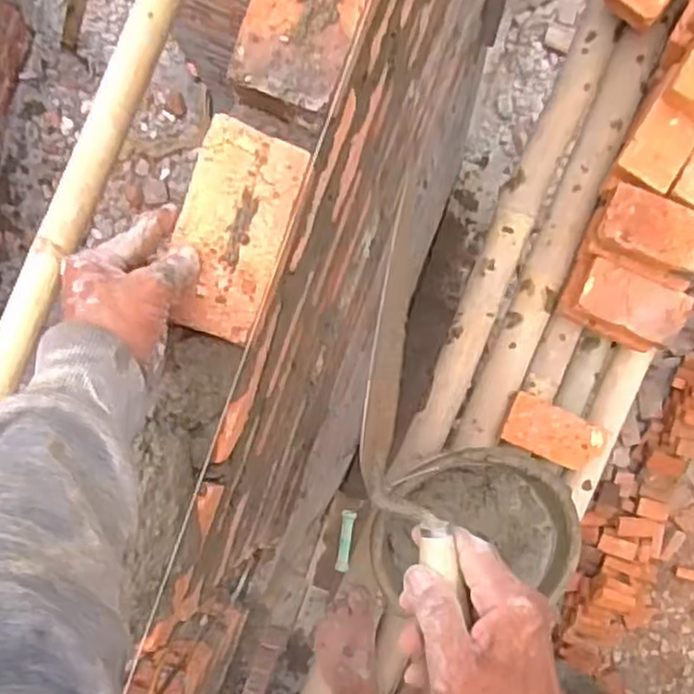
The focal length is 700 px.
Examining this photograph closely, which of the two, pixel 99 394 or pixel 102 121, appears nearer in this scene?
pixel 99 394

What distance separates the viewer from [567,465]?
1.105 m

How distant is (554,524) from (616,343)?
345mm

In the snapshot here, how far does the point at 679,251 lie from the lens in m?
1.008

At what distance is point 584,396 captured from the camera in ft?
3.793

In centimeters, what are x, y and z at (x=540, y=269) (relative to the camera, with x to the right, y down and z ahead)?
(31.3, -11.8, 114.3)

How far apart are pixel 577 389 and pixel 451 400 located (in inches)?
8.56

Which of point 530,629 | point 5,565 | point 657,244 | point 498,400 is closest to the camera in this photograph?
point 5,565

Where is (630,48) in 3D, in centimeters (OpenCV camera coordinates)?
(44.9, -45.7, 116.4)

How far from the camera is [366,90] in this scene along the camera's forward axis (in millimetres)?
690

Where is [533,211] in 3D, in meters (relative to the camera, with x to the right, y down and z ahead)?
(0.301, -0.209, 1.156)

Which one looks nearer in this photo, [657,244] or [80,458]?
[80,458]

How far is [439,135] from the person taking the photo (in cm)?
189.3

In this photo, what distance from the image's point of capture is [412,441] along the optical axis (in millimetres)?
1168

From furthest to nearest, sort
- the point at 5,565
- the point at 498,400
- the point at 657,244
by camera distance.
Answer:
the point at 498,400
the point at 657,244
the point at 5,565

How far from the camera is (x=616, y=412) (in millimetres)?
1147

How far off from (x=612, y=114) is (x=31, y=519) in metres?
1.096

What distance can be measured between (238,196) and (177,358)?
133 mm

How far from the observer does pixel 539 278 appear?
1.143m

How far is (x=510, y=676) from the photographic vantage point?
0.337m

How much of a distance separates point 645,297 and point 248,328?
709 mm

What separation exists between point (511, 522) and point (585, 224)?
493mm

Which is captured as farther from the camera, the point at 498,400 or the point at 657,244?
the point at 498,400
